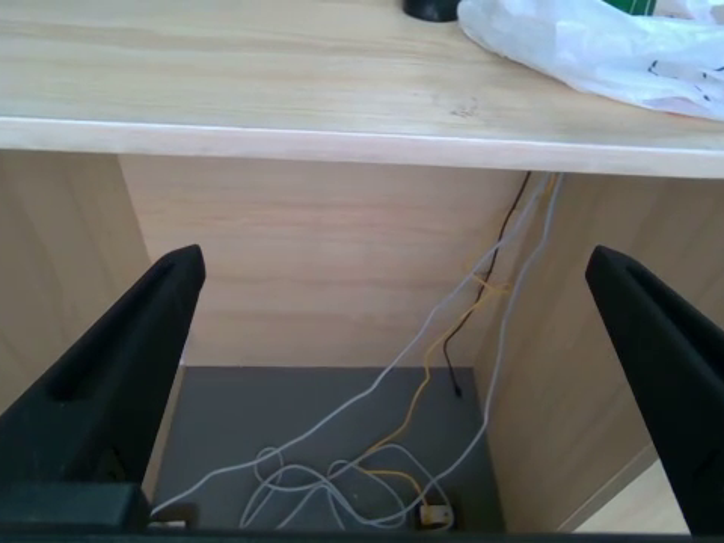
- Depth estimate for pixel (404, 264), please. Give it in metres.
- 0.997 metres.
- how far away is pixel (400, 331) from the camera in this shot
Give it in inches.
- 44.8 inches.
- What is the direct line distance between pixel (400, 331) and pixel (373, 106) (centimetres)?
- 87.9 centimetres.
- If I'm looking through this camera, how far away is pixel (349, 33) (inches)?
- 14.6 inches.
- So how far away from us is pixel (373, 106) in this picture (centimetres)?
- 29.5 centimetres.
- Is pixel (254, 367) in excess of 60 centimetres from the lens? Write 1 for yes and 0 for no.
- 1
